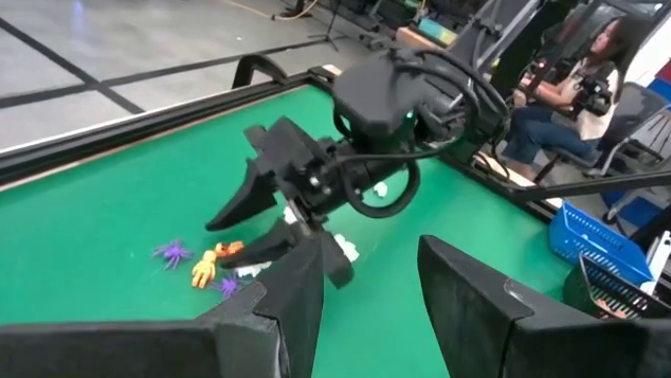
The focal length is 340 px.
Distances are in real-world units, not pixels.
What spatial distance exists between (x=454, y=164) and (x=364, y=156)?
46.4cm

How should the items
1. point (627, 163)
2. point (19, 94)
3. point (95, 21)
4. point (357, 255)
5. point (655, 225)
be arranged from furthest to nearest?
point (627, 163) > point (95, 21) > point (19, 94) > point (655, 225) > point (357, 255)

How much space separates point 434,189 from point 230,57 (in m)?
2.266

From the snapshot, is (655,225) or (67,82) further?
(67,82)

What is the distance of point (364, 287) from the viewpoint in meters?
0.370

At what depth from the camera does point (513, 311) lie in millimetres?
60

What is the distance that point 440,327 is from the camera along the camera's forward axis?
0.287 ft

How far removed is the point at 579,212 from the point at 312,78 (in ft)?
1.940

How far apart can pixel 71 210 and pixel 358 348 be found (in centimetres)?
28.7

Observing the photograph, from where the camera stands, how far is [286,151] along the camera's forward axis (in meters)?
0.289

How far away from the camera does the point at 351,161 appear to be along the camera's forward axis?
0.298m

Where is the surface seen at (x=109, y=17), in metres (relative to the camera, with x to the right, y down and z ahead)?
(-1.443, -1.096, 2.197)

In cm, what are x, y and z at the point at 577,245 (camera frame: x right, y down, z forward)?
(39.4, 9.1, 54.6)

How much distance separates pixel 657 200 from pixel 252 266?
2758mm

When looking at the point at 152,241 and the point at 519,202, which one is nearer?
the point at 152,241

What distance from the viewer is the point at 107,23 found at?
2.126 m

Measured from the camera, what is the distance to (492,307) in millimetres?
63

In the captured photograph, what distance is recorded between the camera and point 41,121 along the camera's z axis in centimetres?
134.7

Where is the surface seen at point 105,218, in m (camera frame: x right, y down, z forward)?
(-0.211, 0.027, 0.314)

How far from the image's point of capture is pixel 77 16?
2054 millimetres

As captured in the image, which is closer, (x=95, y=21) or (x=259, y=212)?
(x=259, y=212)

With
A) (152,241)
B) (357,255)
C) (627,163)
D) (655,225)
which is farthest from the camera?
(627,163)

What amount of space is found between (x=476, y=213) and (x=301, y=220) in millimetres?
403
